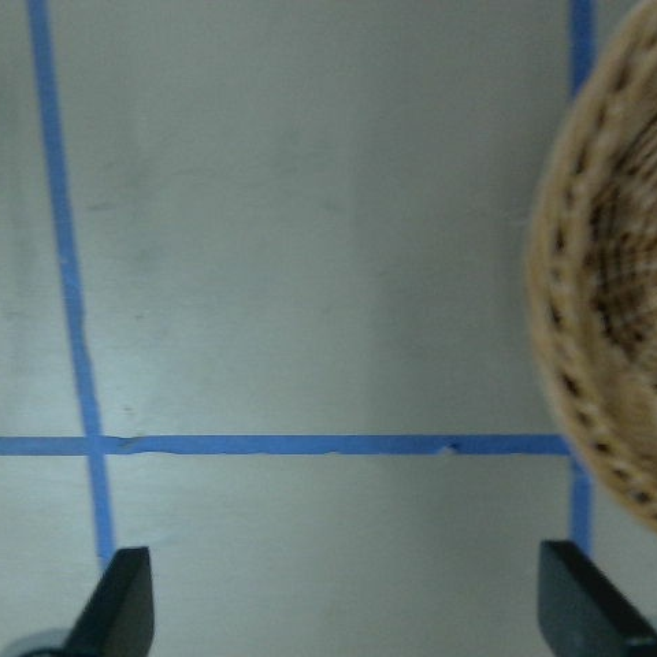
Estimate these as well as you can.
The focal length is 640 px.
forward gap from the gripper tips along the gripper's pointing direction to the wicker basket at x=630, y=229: 11 cm
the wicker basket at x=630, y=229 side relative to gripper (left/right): Right
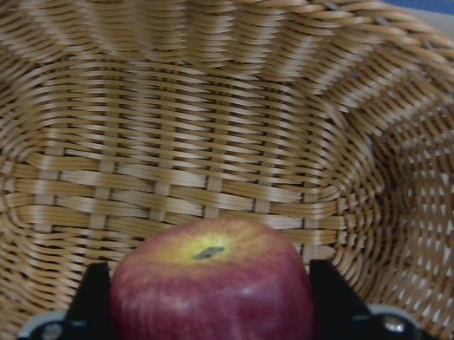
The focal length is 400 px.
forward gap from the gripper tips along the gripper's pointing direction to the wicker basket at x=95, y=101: 9 cm
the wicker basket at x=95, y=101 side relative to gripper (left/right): Left
